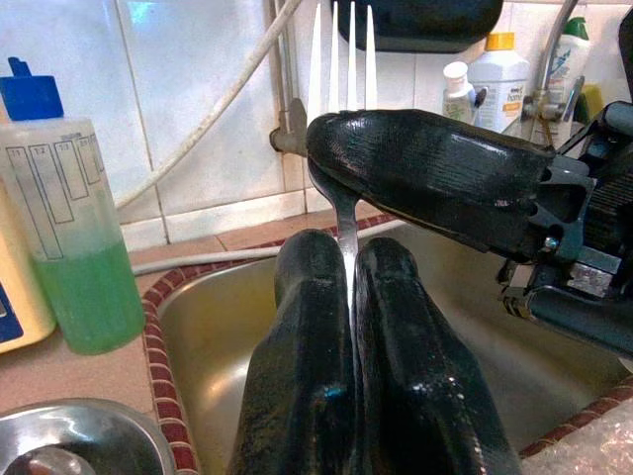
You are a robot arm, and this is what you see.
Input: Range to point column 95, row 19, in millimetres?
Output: 392
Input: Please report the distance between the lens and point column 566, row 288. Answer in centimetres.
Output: 11.2
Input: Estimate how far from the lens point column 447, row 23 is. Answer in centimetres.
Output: 54.1
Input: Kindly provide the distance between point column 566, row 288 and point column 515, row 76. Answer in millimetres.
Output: 578
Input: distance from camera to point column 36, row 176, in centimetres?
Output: 25.0
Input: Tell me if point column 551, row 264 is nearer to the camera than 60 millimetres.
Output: nope
